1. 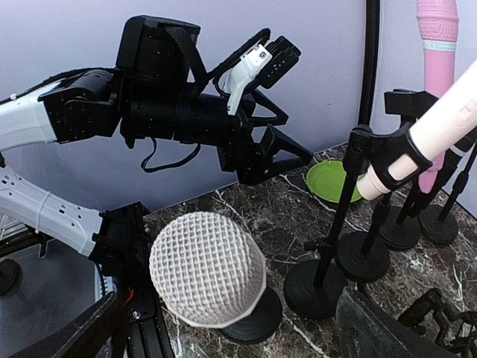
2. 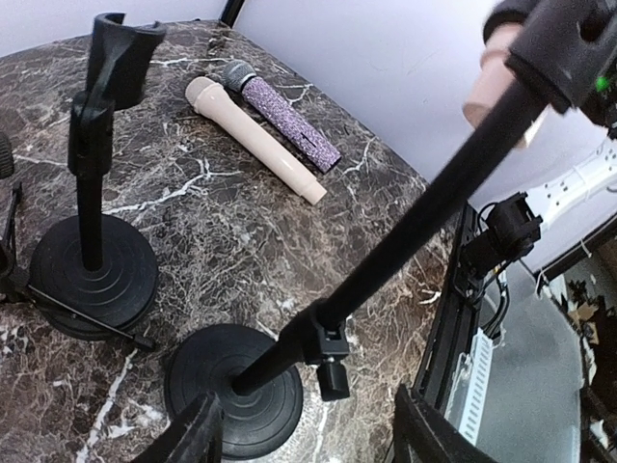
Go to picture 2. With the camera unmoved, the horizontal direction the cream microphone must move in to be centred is right.
